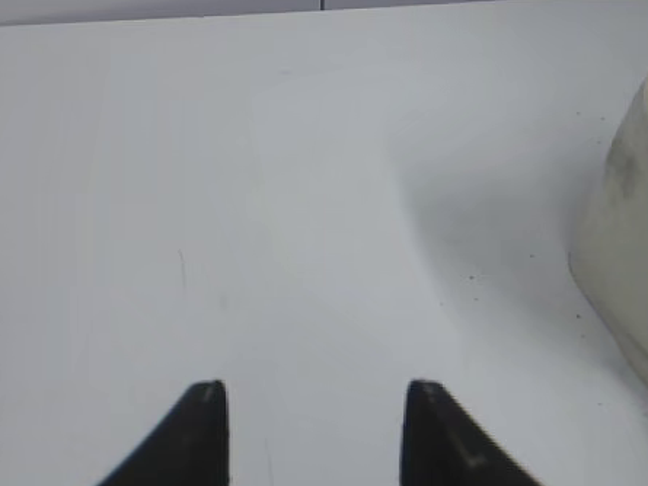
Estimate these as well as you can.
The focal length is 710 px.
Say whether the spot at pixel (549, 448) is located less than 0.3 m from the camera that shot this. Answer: nope
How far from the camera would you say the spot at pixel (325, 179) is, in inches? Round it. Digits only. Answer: 20
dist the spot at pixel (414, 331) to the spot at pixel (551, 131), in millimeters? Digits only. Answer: 229
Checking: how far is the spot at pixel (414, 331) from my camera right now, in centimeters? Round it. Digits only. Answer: 43
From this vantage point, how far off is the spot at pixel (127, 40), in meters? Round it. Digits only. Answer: 0.63
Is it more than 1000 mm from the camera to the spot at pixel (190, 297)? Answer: nope
